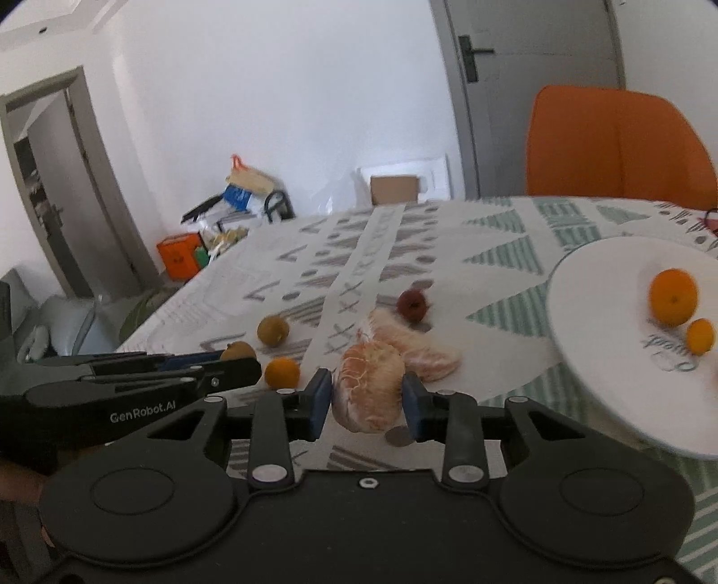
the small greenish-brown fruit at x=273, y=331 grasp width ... 1.0 inches
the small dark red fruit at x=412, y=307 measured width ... 0.9 inches
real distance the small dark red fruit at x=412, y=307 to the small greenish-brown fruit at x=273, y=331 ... 4.4 inches
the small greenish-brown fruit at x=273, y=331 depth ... 10.4 inches
